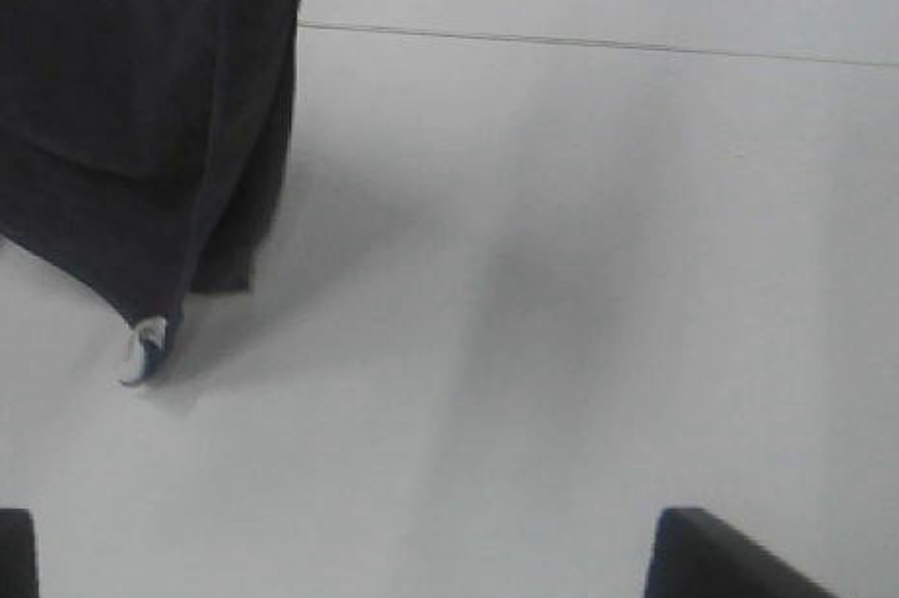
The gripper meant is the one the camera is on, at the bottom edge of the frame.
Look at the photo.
the towel located at (105, 109) offset left or right of the fingertips: 10 centimetres left
distance from camera to the towel located at (105, 109): 46 centimetres
